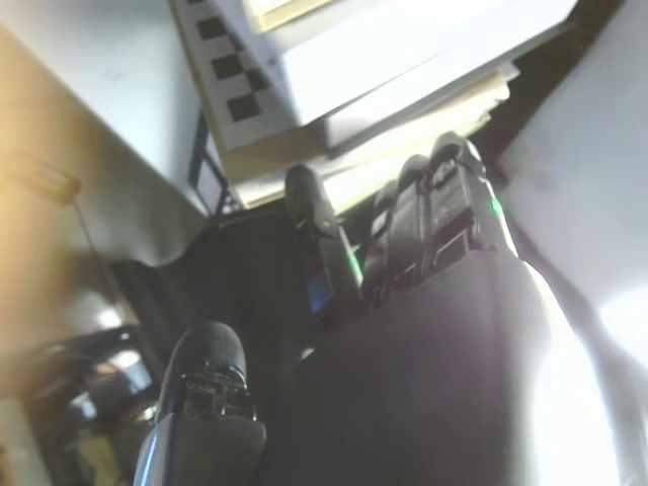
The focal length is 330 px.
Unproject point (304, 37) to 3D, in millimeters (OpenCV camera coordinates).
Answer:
(-11, -60, 90)

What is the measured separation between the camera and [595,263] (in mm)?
379

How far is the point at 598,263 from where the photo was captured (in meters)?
0.376

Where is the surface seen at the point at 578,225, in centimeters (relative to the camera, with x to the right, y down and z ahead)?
(26.0, -3.7, 37.2)

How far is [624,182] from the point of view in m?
0.306

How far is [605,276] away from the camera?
376 mm

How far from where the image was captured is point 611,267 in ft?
1.197

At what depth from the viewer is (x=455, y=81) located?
150 mm

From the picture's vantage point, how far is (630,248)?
0.334 metres

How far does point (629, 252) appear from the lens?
337 mm

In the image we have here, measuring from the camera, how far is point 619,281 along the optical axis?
0.364 m
